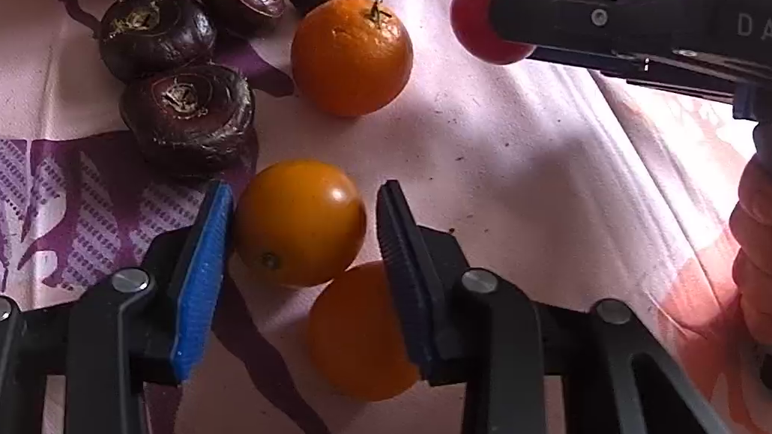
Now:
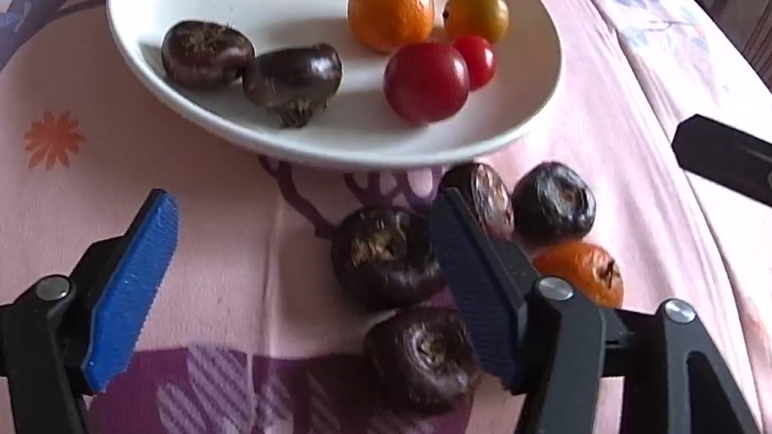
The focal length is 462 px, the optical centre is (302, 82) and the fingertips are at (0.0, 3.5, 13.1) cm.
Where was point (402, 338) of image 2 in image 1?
[148, 89]
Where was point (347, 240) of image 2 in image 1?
[107, 23]
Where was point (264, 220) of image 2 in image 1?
[51, 35]
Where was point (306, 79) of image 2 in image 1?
out of view
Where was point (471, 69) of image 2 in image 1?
out of view
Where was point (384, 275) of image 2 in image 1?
[135, 42]
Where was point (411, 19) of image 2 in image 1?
out of view
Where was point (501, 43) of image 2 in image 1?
out of view
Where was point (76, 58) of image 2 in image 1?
out of view
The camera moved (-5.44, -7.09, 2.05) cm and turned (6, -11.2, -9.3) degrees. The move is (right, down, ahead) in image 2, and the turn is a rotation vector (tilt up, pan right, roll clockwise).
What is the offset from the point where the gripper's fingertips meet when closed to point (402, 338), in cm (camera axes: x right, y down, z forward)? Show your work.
Same point in image 1: (148, 89)
Lens distortion: too large to triangulate
Estimated depth ≈ 13.1 cm
Right of the camera ≈ 3.2 cm
Down from the camera ≈ 8.3 cm
Offset = (right, down, depth) - fingertips = (3.2, 8.3, 13.1) - (0.0, 3.5, 13.1) = (3.2, 4.8, 0.0) cm
Would closing now pinch that exact spot? no
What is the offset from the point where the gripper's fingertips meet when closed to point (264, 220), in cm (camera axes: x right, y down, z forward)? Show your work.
Same point in image 1: (51, 35)
Lens distortion: too large to triangulate
Estimated depth ≈ 17.8 cm
Right of the camera ≈ -1.5 cm
Down from the camera ≈ 5.5 cm
Offset = (right, down, depth) - fingertips = (-1.5, 5.5, 17.8) - (0.0, 3.5, 13.1) = (-1.5, 2.0, 4.7) cm
Would closing now pinch that exact spot? no
